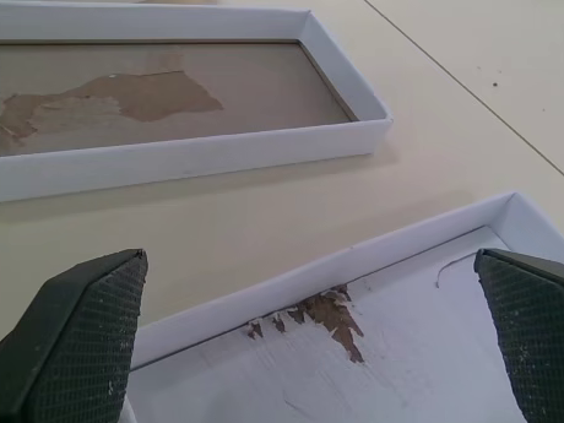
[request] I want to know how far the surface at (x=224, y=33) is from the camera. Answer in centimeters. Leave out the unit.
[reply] 29.9
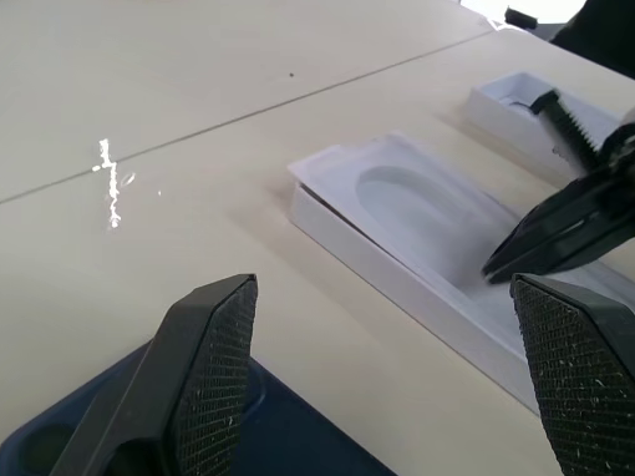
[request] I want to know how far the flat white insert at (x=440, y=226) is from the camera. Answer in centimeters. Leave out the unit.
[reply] 25.1
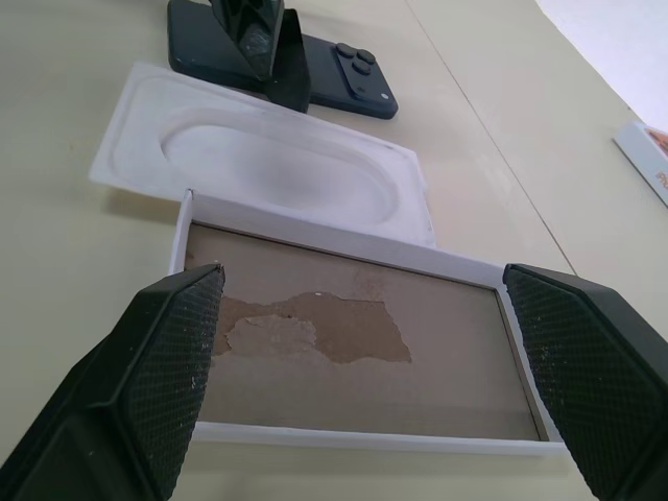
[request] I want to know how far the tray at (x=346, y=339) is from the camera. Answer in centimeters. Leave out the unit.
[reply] 19.2
